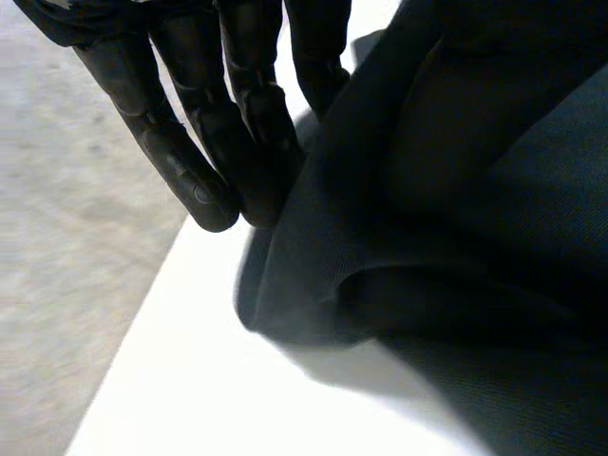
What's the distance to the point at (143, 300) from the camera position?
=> 51.2cm
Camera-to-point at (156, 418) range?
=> 32.9cm
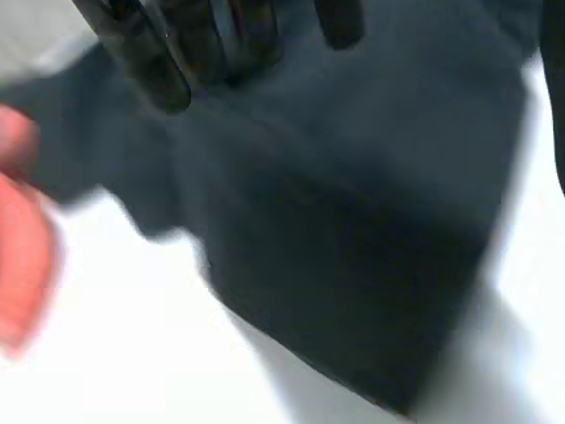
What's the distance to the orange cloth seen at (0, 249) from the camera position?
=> 35.1cm
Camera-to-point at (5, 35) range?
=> 66.5cm
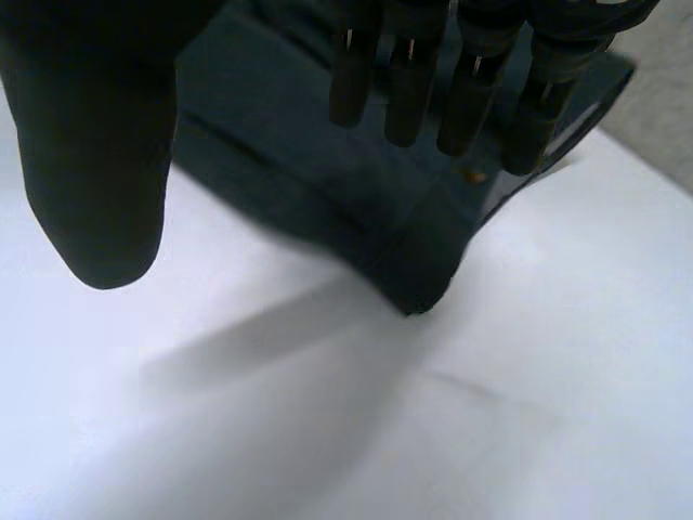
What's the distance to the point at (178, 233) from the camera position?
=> 21.9cm
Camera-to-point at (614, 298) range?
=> 30.4cm
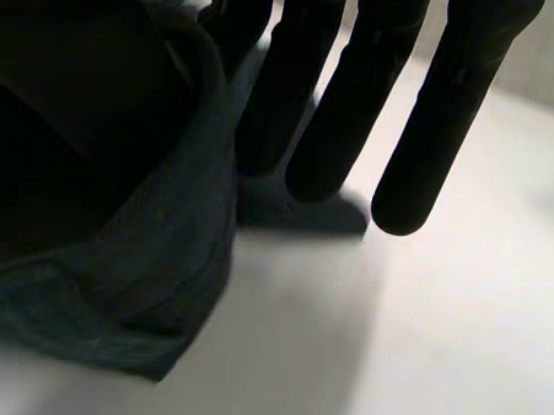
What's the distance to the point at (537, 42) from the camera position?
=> 62.6cm
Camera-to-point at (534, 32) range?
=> 62.1cm
